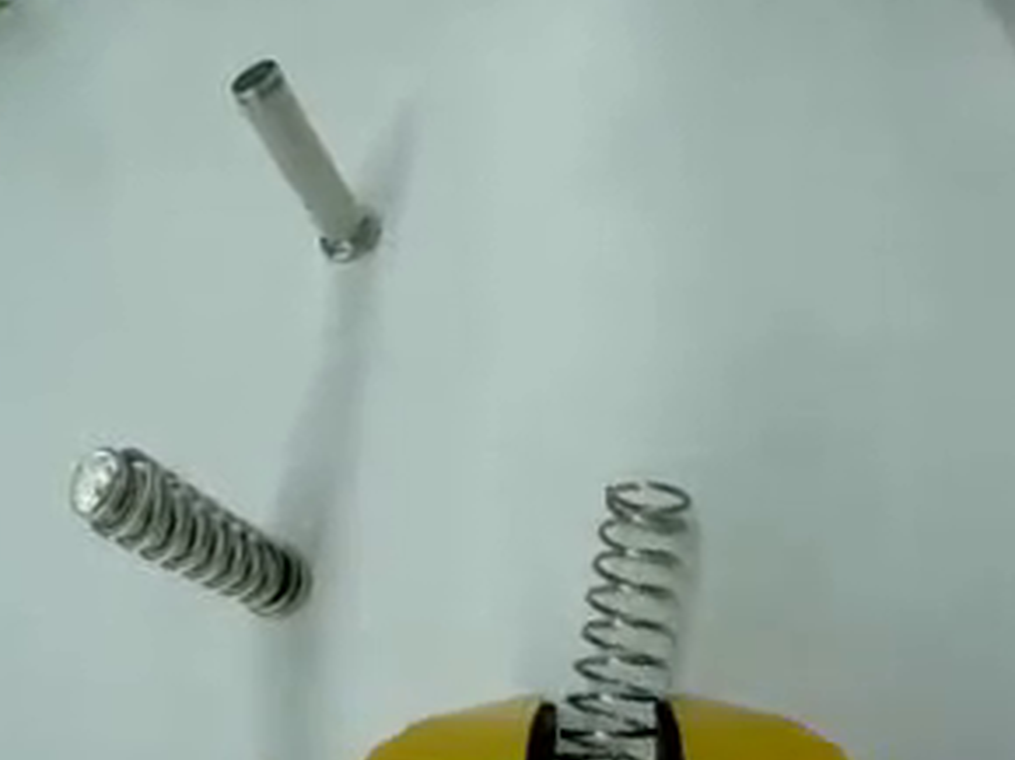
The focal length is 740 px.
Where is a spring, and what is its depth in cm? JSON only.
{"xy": [635, 597], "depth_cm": 13.5}
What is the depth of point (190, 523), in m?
0.114
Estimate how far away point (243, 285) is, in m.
0.191
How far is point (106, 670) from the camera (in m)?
0.141
